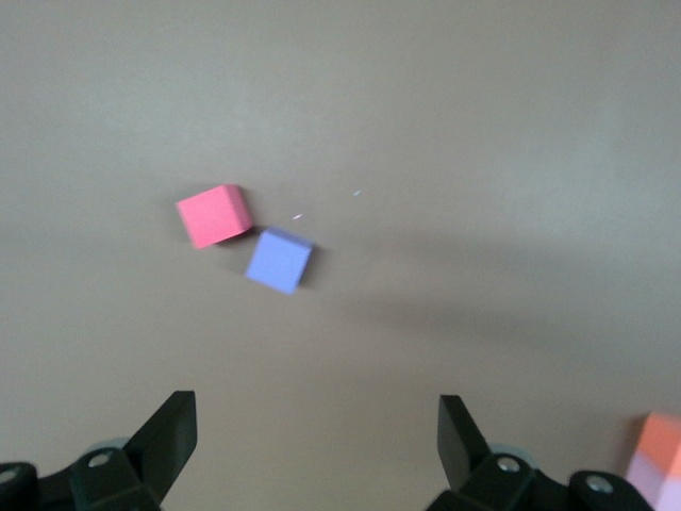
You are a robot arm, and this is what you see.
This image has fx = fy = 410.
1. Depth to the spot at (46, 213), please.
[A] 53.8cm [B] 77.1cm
A
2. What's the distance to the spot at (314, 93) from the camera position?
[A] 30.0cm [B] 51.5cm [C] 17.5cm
B
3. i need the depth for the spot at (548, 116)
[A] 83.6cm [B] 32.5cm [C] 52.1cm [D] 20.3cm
C
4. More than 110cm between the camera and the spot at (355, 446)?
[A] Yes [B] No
B
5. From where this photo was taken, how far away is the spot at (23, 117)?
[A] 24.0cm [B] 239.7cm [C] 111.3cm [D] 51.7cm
D
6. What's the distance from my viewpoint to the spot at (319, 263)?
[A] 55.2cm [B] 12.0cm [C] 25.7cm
A
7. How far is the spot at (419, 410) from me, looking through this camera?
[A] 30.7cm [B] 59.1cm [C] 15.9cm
B
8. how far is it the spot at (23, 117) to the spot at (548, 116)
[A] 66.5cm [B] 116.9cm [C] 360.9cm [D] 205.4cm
A
